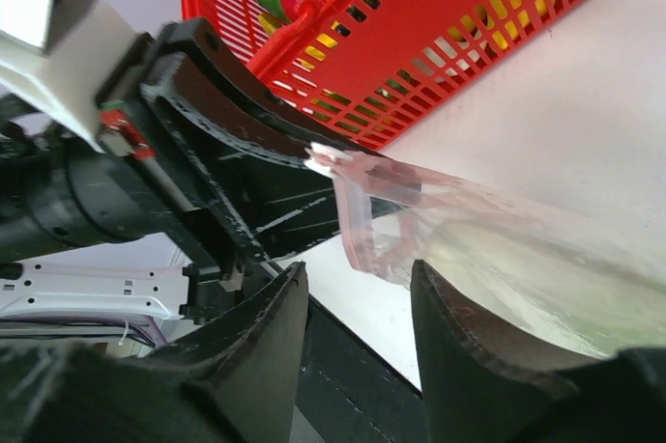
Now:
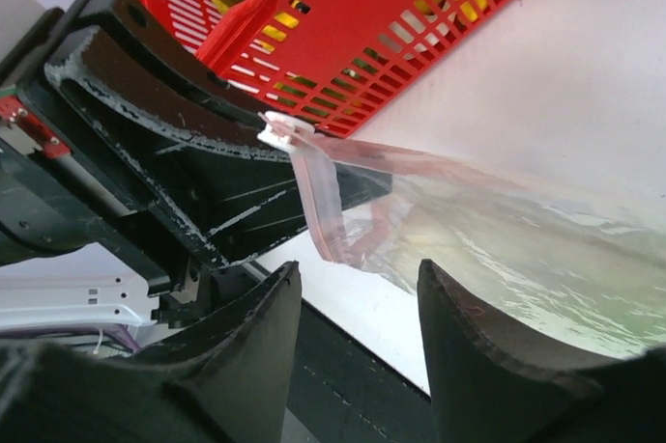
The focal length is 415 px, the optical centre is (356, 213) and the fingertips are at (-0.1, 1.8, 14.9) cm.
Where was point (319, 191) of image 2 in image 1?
[353, 206]
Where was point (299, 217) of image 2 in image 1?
[334, 222]
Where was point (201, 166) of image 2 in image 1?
[254, 172]
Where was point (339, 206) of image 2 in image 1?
[370, 220]
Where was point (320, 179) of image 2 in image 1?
[355, 197]
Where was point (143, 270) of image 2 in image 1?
[198, 259]
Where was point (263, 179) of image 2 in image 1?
[306, 186]
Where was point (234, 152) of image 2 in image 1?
[285, 162]
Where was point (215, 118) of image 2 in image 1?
[270, 131]
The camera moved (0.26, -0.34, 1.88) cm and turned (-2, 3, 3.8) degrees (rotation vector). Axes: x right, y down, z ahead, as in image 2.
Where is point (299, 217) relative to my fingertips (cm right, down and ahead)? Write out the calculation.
Same point in image 1: (334, 222)
Lens distortion: small, but the point shifts too little to triangulate reliably
Estimated depth ~ 18.1 cm
Right of the camera = (x - centre x) * depth / focal length = (299 - 356) * 18.1 / 415 = -2.5 cm
Down from the camera = (y - centre y) * depth / focal length = (217 - 213) * 18.1 / 415 = 0.2 cm
From the fingertips = (right, down, depth) - fingertips = (-2.5, 0.2, 18.1) - (-0.1, 1.8, 14.9) = (-2.4, -1.6, 3.2) cm
Would closing now pinch that exact spot? no
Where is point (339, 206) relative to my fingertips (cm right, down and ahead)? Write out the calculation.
Same point in image 1: (370, 220)
Lens distortion: small
With the camera's turn undone = (370, 220) rotated by (2, -3, -3.8) degrees = (348, 205)
Parallax in x = 348 - 339 = 9 px, too small to triangulate
Estimated depth ~ 17.6 cm
Right of the camera = (x - centre x) * depth / focal length = (339 - 356) * 17.6 / 415 = -0.7 cm
Down from the camera = (y - centre y) * depth / focal length = (206 - 213) * 17.6 / 415 = -0.3 cm
From the fingertips = (right, down, depth) - fingertips = (-0.7, -0.3, 17.6) - (-0.1, 1.8, 14.9) = (-0.6, -2.1, 2.7) cm
Would closing now pinch that exact spot? no
